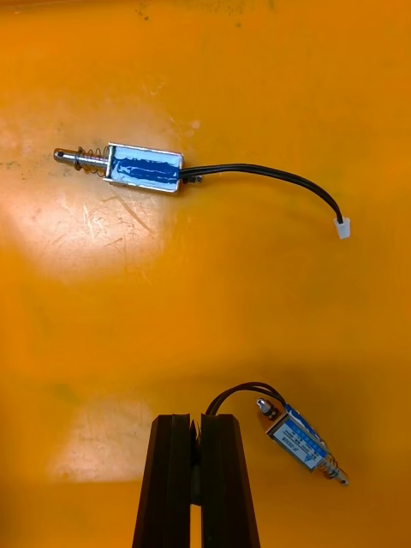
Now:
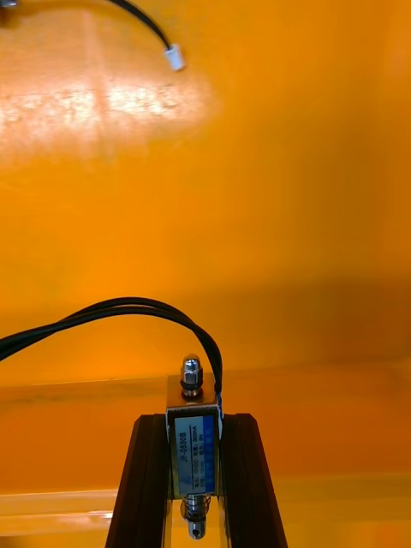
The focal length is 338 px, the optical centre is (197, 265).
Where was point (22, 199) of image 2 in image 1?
[162, 352]
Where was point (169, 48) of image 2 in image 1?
[341, 220]
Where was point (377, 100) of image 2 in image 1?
out of view
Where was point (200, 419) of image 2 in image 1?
moved
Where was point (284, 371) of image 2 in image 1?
out of view
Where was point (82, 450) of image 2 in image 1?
out of view
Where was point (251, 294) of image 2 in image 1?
[399, 462]
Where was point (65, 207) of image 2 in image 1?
[207, 363]
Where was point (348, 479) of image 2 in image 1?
out of view
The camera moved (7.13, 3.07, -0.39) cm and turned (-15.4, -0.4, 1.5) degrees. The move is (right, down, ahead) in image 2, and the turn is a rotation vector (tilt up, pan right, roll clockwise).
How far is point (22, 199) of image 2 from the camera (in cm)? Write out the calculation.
In image 1: (162, 352)
Lens distortion: small
With the camera's turn undone = (162, 352) rotated by (15.4, 0.4, -1.5) degrees = (167, 260)
Parallax in x = 167 - 22 = 145 px
Pixels from centre = 167 - 197 = -30 px
Depth = (focal length * move right - pixels from centre * move ahead) / parallax = (338 * 7.13 - (-30) * (-0.39)) / 145 = (2409.94 - 11.7) / 145 = 2398.24 / 145 = 16.5 cm
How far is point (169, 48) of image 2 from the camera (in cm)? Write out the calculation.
In image 1: (341, 220)
Lens distortion: small
With the camera's turn undone = (341, 220) rotated by (15.4, 0.4, -1.5) degrees = (353, 117)
Parallax in x = 353 - 169 = 184 px
Pixels from centre = 353 - 197 = 156 px
Depth = (focal length * move right - pixels from centre * move ahead) / parallax = (338 * 7.13 - 156 * (-0.39)) / 184 = (2409.94 - (-60.84)) / 184 = 2470.78 / 184 = 13.4 cm
